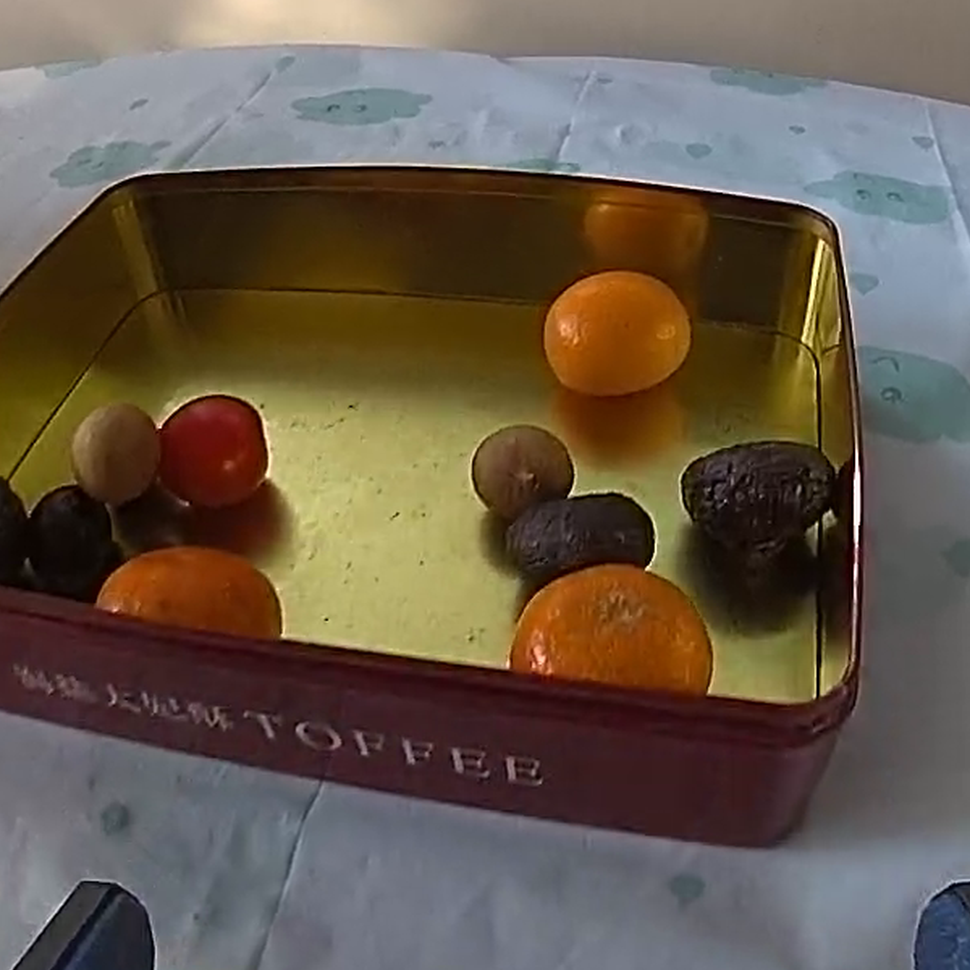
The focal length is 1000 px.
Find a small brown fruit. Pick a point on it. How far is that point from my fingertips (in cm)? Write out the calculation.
Where the fingertips would meet: pixel (544, 888), depth: about 12.9 cm
Small brown fruit: pixel (519, 469), depth: about 24.2 cm
Ahead = object depth - fingertip depth = 24.2 - 12.9 = 11.3 cm
Right of the fingertips: about -0.5 cm
Down from the fingertips: about -7.2 cm
Total distance = sqrt(ahead^2 + right^2 + down^2) = sqrt(11.3^2 + (-0.5)^2 + (-7.2)^2) = 13.4 cm
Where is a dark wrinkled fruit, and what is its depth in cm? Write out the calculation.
Position in the image: (573, 534)
Edges: (509, 548), (652, 524)
Apparent size = sqrt((652 - 509)^2 + (548 - 524)^2) = 145 px
True size: about 3.2 cm
Distance = focal length * true size / apparent size = 1000 * 3.2 / 145 = 22.1 cm
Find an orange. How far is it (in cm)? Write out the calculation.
Position in the image: (600, 621)
Edges: (523, 613), (709, 637)
Apparent size = sqrt((709 - 523)^2 + (637 - 613)^2) = 188 px
True size: about 3.8 cm
Distance = focal length * true size / apparent size = 1000 * 3.8 / 188 = 20.2 cm
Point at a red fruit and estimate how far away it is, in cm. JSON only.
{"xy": [214, 461], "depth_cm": 24.6}
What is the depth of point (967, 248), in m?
0.340
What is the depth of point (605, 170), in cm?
37.6
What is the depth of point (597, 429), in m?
0.277
